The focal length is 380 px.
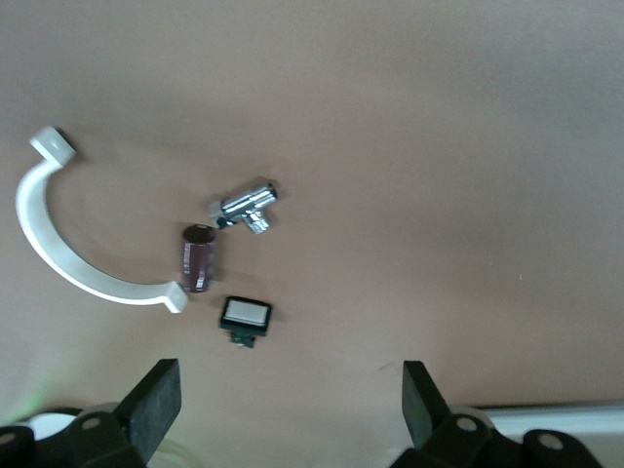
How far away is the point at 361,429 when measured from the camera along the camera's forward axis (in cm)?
53.2

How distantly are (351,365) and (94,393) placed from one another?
0.364 metres

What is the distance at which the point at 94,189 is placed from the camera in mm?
337

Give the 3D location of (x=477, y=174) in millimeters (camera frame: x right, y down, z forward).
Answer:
(132, -52, 306)

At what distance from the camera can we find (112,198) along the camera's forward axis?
341 mm

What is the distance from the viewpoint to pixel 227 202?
0.319 meters

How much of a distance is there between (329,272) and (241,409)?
0.276 meters

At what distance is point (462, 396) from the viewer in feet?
1.560

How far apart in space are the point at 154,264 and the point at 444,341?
1.055 feet

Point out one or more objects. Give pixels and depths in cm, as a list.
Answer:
- white curved clip [69,263]: 37.3 cm
- white cap [245,318]: 38.3 cm
- dark cylinder [198,257]: 34.2 cm
- metal fitting [249,207]: 31.5 cm

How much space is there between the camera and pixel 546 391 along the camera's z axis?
46.0cm

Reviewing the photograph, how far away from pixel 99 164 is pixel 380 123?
239mm

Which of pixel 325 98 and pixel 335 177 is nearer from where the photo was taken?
pixel 325 98

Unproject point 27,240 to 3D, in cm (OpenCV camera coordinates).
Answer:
(-28.8, 0.2, 37.5)

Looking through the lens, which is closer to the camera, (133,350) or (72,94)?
(72,94)

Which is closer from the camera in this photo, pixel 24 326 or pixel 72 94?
pixel 72 94

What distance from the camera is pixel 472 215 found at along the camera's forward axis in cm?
32.8

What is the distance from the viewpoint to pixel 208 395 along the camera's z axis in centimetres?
50.7
